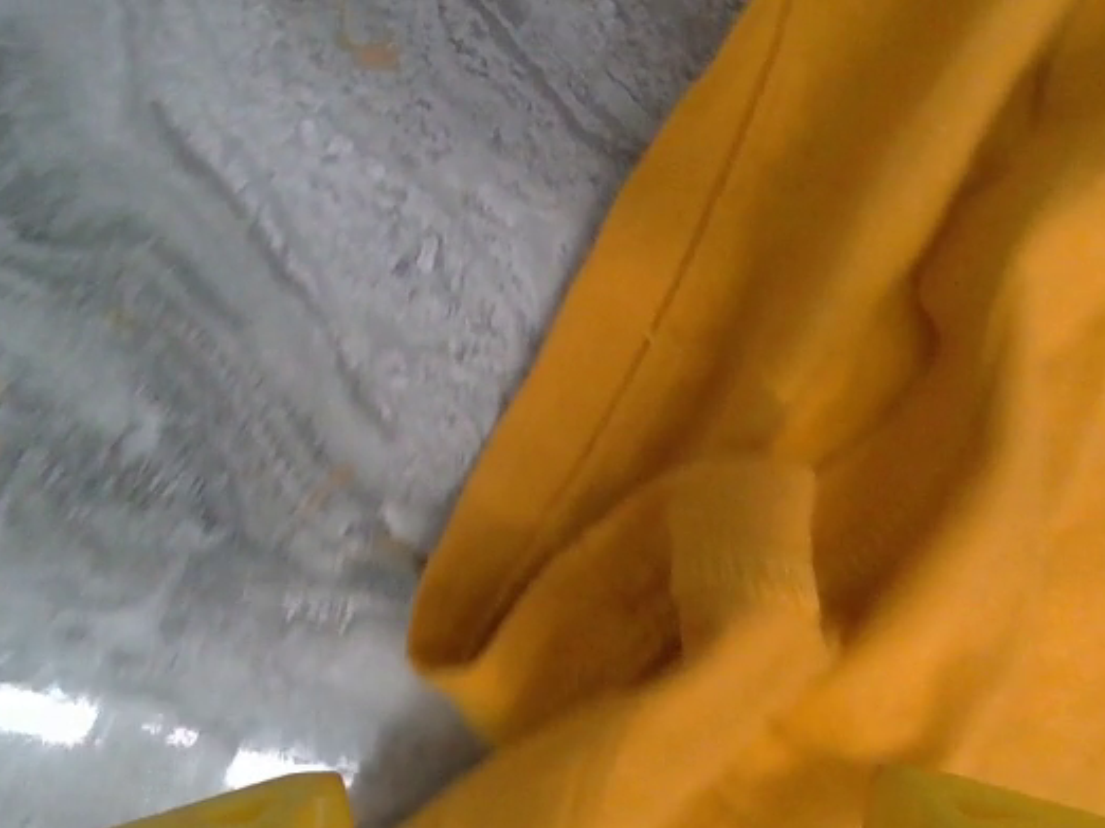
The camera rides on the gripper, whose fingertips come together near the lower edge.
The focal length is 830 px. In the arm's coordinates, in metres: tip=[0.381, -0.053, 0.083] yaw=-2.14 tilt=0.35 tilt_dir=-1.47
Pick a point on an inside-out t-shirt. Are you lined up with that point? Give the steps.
Inside-out t-shirt: at (921, 418)
Going straight down, the gripper lands at: (525, 651)
Gap right in the image ≈ 0.073 m
Gap up in the image ≈ 0.036 m
Image right, in the arm's axes = (cos(yaw), sin(yaw)) = (cos(-2.14), sin(-2.14)) = (-0.539, -0.842)
Image up, in the arm's axes = (-sin(yaw), cos(yaw)) = (0.842, -0.539)
Move = gap right × image right + gap up × image up = 0.073 × (-0.539, -0.842) + 0.036 × (0.842, -0.539) = (-0.009, -0.081) m
Goal = tip + move = (0.381, -0.053) + (-0.009, -0.081) = (0.372, -0.134) m
Distance to move = √((-0.009)² + (-0.081)²) = 0.081 m
Lined up (within 0.02 m)? 0.081 ≥ 0.02, so no
